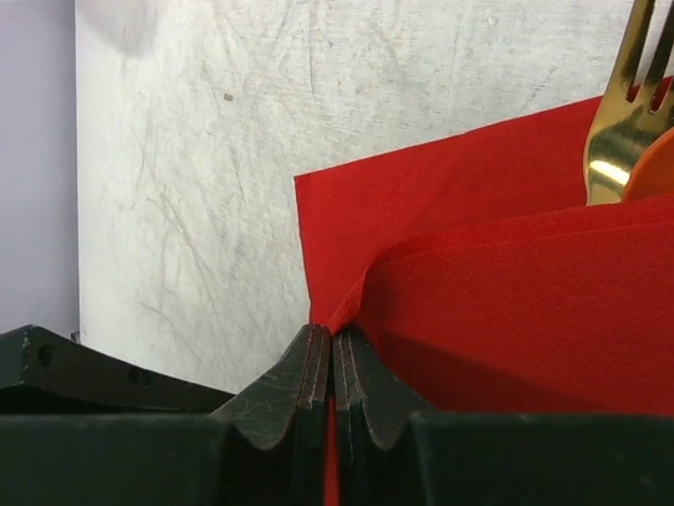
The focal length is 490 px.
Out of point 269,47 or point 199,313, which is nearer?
point 269,47

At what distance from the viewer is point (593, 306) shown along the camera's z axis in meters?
0.111

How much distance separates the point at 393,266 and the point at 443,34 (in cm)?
7.5

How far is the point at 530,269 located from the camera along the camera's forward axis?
0.395ft

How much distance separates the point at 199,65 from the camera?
29.3cm

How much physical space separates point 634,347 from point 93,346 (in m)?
0.609

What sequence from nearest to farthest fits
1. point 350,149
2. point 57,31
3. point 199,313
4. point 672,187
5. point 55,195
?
point 672,187 < point 350,149 < point 199,313 < point 57,31 < point 55,195

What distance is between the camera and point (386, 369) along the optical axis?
102 mm

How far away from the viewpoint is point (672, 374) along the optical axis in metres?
0.101

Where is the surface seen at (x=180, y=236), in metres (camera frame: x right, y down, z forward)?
(-0.107, -0.011, 0.335)

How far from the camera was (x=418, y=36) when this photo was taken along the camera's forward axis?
0.526ft

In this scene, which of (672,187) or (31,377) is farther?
(31,377)

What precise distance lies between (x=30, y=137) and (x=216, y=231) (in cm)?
42.7

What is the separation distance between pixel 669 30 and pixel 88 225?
22.86 inches

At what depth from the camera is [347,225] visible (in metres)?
0.192

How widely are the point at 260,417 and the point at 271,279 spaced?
16.9 centimetres

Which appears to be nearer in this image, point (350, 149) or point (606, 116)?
point (606, 116)

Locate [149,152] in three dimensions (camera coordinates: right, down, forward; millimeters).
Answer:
(-143, -77, 374)

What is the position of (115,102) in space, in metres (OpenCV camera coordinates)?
(-0.200, -0.135, 0.440)

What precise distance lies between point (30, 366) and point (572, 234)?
151 mm

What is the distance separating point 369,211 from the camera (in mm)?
181

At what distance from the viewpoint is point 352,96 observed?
18.7cm

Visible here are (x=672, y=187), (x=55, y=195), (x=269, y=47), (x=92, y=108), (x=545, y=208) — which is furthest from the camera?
(x=55, y=195)
